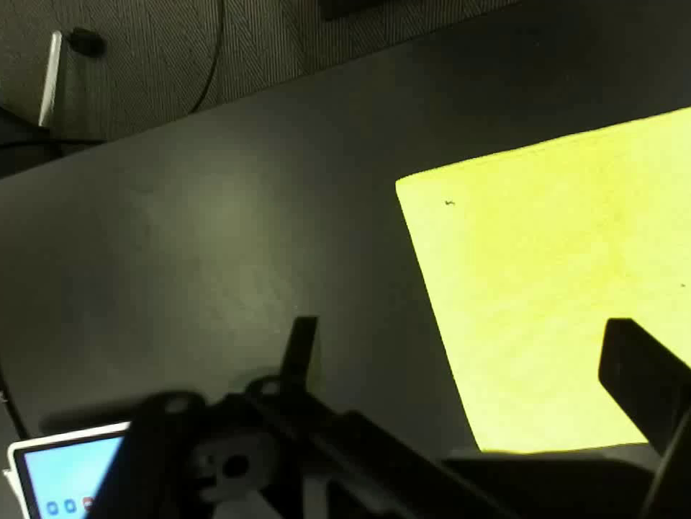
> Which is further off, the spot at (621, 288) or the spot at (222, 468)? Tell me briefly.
The spot at (621, 288) is more distant.
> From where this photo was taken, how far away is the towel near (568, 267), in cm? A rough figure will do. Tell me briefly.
About 49 cm from the camera.
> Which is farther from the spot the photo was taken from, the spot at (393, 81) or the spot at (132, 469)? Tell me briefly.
That would be the spot at (393, 81).
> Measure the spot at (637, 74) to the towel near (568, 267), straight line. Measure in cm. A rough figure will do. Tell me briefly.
About 17 cm, straight-line.
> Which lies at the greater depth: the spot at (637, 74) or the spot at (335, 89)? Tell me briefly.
The spot at (335, 89) is the farther one.
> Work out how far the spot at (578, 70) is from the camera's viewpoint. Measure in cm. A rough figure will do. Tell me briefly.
Depth: 43 cm.
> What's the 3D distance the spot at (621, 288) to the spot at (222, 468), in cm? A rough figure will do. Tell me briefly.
Straight line: 47 cm.
